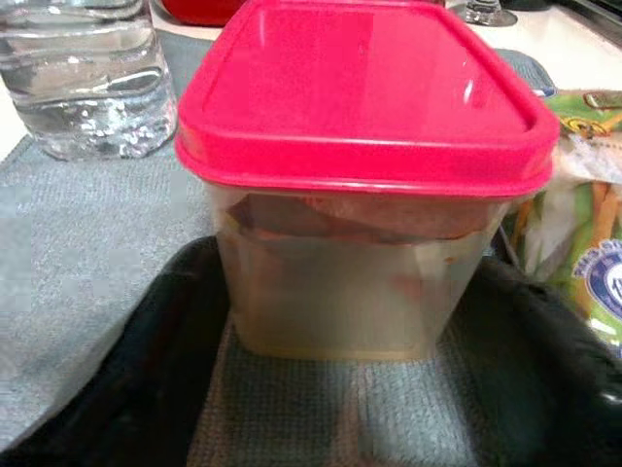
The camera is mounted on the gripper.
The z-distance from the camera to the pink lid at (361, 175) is 0.06 m.
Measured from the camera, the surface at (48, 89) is 0.13 m away.
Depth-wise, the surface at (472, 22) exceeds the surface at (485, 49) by 0.25 m.
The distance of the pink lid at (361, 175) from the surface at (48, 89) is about 0.12 m.
